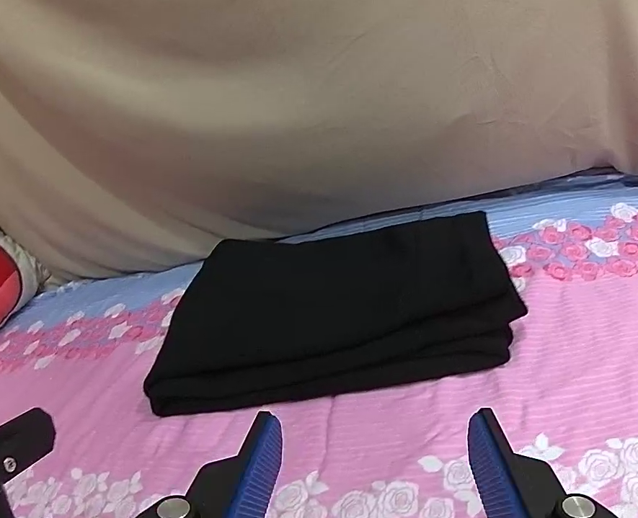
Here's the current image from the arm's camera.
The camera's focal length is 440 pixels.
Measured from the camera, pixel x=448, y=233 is 39 cm away.
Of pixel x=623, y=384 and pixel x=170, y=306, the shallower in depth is pixel x=623, y=384.
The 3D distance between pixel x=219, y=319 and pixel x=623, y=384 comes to 32 cm.
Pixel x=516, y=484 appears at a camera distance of 8 cm.
